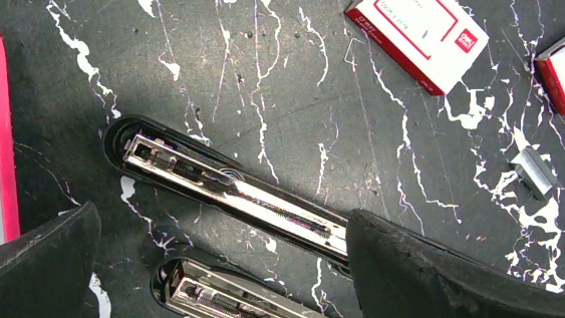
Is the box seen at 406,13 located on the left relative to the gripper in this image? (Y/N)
N
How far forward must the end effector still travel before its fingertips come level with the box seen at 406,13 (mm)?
115 millimetres
